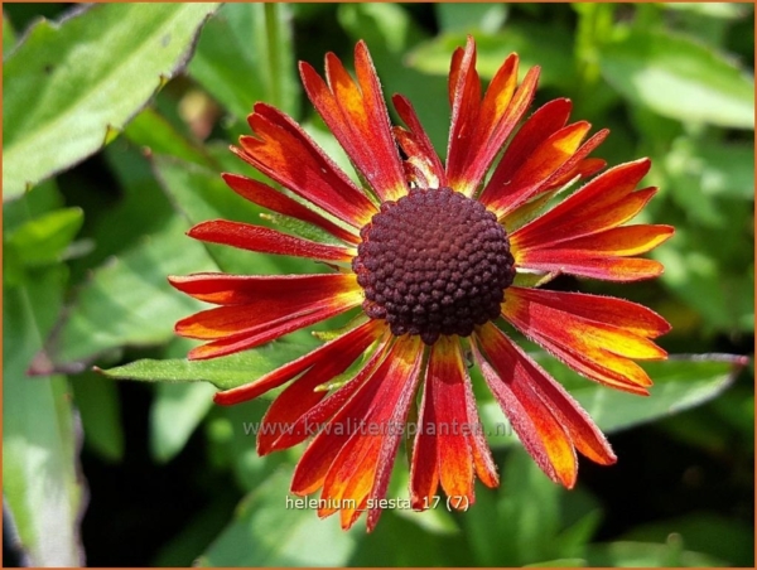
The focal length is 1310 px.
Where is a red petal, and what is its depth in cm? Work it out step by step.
Position in the image: (363, 435)
Edge pixels: (323, 513), (416, 337)
Apparent size = √((416 − 323)² + (513 − 337)²) = 199 px
True size ≈ 2.1 cm
Distance = focal length × true size ÷ apparent size = 1310 × 2.1 ÷ 199 = 13.8 cm
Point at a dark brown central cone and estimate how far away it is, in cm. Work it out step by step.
Position in the image: (434, 264)
Edge pixels: (352, 267), (512, 261)
Apparent size = √((512 − 352)² + (267 − 261)²) = 160 px
True size ≈ 1.7 cm
Distance = focal length × true size ÷ apparent size = 1310 × 1.7 ÷ 160 = 13.9 cm
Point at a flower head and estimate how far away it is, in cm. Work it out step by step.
Position in the image: (432, 284)
Edge pixels: (220, 401), (644, 159)
Apparent size = √((644 − 220)² + (401 − 159)²) = 488 px
True size ≈ 5.2 cm
Distance = focal length × true size ÷ apparent size = 1310 × 5.2 ÷ 488 = 14.0 cm
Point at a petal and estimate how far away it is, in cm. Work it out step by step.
Position in the image: (399, 415)
Edge pixels: (369, 531), (414, 337)
Apparent size = √((414 − 369)² + (531 − 337)²) = 199 px
True size ≈ 2.1 cm
Distance = focal length × true size ÷ apparent size = 1310 × 2.1 ÷ 199 = 13.8 cm
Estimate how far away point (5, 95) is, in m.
0.170
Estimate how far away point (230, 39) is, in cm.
18.6
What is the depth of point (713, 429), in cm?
20.7
